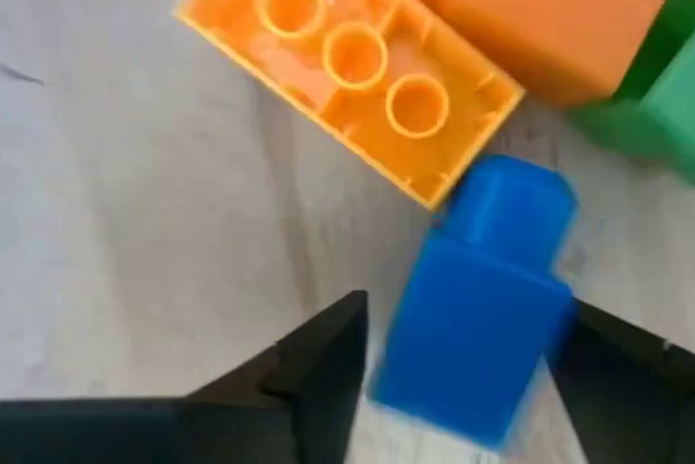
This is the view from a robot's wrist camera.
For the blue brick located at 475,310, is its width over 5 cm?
no

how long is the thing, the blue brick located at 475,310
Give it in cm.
5.6

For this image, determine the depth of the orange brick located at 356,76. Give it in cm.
8.6

